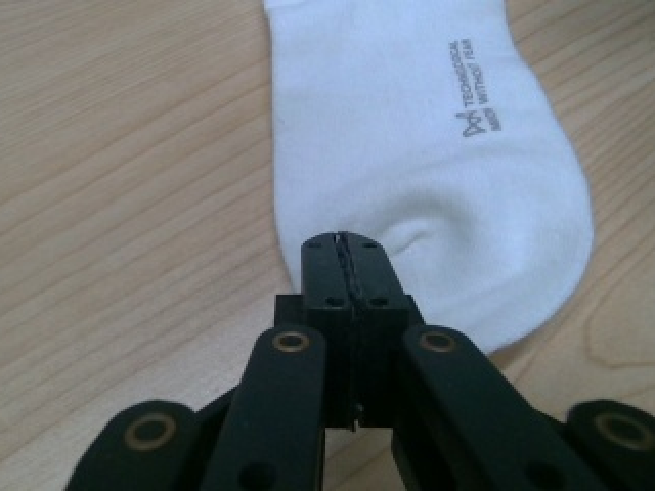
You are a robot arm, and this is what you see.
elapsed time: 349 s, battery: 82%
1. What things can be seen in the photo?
A white sock with grey printing, a black gripper and a wood-grain surface are in view.
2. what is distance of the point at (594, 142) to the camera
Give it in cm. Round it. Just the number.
14
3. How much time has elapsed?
349 s
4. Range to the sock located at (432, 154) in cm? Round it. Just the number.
12
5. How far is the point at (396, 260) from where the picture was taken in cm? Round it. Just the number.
10
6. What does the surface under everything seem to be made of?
Wood or wood-look laminate
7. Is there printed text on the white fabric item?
Yes, there is small grey text printed on it.
